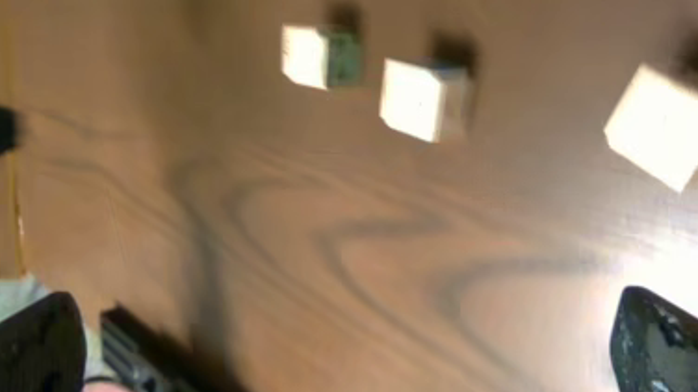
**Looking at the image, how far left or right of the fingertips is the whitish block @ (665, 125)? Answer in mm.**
113 mm right

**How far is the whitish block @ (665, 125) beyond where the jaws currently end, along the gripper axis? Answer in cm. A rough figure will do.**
about 12 cm

